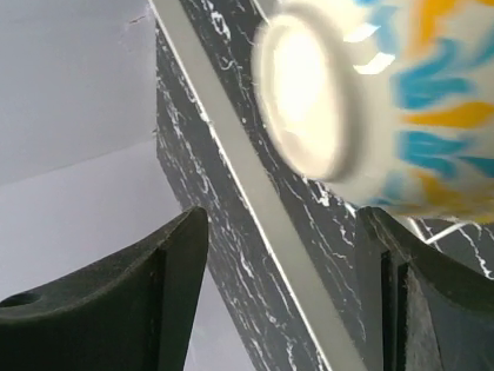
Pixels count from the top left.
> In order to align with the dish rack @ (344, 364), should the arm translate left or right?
right
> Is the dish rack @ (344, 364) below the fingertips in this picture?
yes
